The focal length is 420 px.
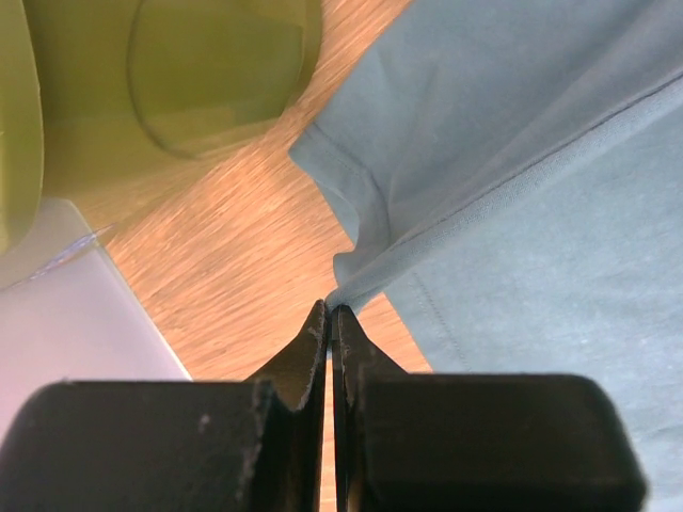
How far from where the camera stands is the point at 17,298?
0.366m

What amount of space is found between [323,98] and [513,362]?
7.17 inches

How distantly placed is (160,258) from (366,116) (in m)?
0.211

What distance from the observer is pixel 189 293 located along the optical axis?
1.109 feet

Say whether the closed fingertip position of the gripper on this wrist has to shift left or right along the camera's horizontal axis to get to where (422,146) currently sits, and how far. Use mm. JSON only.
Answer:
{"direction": "right", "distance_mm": 44}

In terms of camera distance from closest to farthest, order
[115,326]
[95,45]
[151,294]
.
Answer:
1. [95,45]
2. [151,294]
3. [115,326]

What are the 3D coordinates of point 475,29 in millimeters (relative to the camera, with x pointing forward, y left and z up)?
(186, -59, 103)

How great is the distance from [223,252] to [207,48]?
0.180 metres

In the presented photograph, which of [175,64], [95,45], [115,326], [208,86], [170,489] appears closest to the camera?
[170,489]

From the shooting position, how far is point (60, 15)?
93 millimetres

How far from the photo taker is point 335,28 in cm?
21.4

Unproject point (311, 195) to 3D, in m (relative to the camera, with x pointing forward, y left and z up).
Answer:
(0.257, 0.019, 0.038)

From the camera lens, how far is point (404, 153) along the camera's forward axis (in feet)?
0.724

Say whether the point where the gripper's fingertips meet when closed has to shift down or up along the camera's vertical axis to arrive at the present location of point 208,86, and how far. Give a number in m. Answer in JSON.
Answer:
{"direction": "up", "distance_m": 0.081}

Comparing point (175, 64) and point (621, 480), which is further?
point (175, 64)

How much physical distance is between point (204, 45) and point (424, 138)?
4.46 inches

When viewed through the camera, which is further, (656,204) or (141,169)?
(656,204)

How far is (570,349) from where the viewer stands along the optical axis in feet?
0.725

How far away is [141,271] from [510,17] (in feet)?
1.053

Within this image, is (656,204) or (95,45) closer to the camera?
(95,45)

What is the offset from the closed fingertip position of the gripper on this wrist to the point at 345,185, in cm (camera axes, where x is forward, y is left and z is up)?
(9.1, -0.5, 6.0)

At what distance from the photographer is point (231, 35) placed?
15.3cm

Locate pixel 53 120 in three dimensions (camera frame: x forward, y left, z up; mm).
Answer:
(102, 71, 34)

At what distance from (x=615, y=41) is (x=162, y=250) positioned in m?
0.313

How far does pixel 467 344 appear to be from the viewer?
0.243 metres

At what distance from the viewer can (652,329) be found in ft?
0.659

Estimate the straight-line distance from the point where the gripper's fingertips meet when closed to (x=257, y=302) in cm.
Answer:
17.0
